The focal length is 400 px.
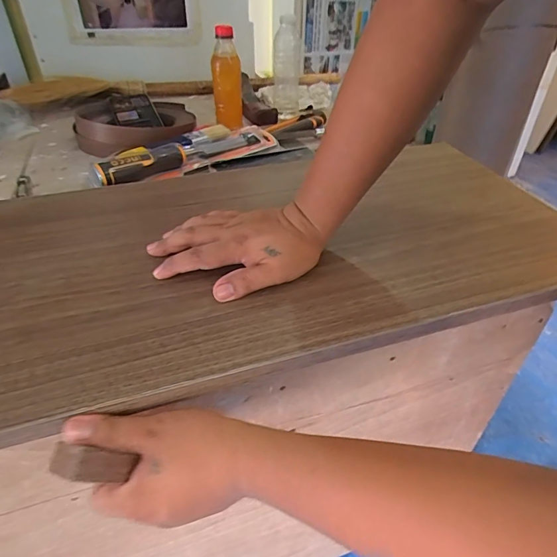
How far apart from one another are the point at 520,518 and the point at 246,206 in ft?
1.339

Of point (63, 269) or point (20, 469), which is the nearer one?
point (20, 469)

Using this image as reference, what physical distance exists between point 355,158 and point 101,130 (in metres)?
0.494

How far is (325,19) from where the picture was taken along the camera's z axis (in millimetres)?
2187

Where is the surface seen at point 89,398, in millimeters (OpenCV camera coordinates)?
(-136, 86, 292)

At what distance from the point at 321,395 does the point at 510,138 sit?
2312 mm

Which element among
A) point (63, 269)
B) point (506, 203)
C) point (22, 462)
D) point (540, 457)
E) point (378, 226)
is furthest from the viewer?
point (540, 457)

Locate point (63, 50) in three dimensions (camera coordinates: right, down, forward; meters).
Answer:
(-0.535, -0.568, 1.006)

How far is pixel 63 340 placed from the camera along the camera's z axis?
1.098ft

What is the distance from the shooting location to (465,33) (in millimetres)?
314

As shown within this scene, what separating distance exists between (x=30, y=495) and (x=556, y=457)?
1.203 meters

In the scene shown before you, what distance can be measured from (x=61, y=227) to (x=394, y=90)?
0.380 metres

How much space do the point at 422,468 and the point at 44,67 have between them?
4.140ft

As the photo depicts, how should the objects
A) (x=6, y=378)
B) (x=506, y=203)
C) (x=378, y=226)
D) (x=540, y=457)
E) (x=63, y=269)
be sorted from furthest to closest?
(x=540, y=457) → (x=506, y=203) → (x=378, y=226) → (x=63, y=269) → (x=6, y=378)

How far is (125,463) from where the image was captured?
288mm

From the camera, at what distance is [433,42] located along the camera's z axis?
315 mm

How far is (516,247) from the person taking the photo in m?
0.449

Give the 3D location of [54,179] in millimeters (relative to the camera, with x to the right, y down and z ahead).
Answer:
(-350, -154, 631)

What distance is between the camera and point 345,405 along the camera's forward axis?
17.90 inches

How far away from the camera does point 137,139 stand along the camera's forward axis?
66.8 cm

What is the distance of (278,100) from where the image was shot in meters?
0.849

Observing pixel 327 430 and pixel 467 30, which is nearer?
pixel 467 30

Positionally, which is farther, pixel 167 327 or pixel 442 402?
pixel 442 402
